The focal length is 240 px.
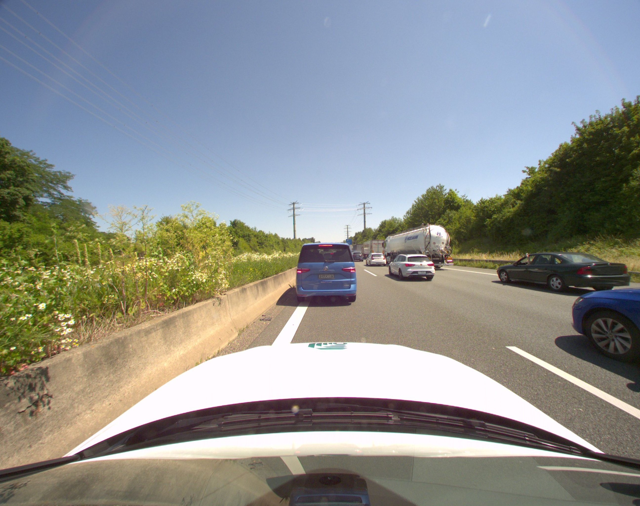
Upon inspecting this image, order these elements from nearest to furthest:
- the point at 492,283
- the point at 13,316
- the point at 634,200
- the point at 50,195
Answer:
the point at 13,316, the point at 492,283, the point at 634,200, the point at 50,195

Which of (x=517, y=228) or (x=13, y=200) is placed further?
(x=13, y=200)

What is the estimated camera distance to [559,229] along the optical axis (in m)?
20.7

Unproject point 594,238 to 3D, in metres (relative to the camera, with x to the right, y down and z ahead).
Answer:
(20.80, -0.99, 18.44)

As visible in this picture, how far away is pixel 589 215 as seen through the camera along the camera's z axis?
1932 centimetres

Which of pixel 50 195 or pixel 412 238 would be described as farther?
pixel 50 195

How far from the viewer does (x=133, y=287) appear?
3339 millimetres

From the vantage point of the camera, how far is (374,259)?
85.6ft

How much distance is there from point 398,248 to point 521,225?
42.3 feet

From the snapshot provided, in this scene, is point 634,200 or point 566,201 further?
point 566,201

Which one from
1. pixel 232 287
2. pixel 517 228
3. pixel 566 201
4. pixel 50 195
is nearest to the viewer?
pixel 232 287

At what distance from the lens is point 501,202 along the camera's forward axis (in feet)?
94.8

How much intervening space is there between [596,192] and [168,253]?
1935 inches

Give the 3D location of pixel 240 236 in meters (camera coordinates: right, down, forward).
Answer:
(-23.13, -4.18, 65.76)

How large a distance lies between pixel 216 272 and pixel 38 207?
176 feet

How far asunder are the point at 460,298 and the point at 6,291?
8976 millimetres

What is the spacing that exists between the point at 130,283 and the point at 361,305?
212 inches

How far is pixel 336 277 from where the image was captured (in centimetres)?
708

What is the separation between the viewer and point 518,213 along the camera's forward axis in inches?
1017

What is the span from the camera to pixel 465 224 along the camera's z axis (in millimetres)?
38539

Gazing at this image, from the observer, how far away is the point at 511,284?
10765 mm

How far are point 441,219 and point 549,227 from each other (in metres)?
22.3

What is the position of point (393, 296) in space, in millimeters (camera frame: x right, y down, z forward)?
(2433, 1548, 8404)
